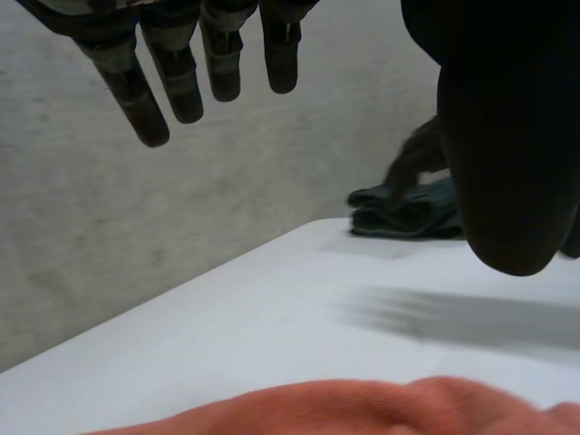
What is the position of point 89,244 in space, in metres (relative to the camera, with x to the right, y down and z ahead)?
(-0.346, 0.041, 0.607)

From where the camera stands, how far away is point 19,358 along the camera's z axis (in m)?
0.54

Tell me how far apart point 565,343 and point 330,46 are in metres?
0.99

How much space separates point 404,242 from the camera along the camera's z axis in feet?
1.96

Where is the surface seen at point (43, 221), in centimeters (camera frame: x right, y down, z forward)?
(-39.5, 0.2, 56.3)

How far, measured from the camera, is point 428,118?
146.8 centimetres

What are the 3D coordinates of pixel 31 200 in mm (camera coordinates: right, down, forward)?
(-407, -31, 552)

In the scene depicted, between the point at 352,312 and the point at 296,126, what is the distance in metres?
0.65

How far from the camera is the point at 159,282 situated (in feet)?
2.25

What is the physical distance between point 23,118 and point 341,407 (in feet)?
2.02

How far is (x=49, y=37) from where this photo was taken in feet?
1.89

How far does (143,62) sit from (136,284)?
0.42 meters

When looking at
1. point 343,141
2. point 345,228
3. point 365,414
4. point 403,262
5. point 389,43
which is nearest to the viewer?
point 365,414

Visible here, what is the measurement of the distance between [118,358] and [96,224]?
26.0 centimetres

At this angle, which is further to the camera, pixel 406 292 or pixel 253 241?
pixel 253 241

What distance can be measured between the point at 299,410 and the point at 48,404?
312mm

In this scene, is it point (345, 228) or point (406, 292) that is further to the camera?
point (345, 228)

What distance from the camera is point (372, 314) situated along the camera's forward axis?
39.9cm

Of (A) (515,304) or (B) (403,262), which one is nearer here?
(A) (515,304)

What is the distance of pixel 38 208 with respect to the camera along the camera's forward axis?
1.832 ft

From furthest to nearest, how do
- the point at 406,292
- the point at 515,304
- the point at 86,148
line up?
1. the point at 86,148
2. the point at 406,292
3. the point at 515,304

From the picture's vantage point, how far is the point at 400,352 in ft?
1.05

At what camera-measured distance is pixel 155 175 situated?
0.69 meters
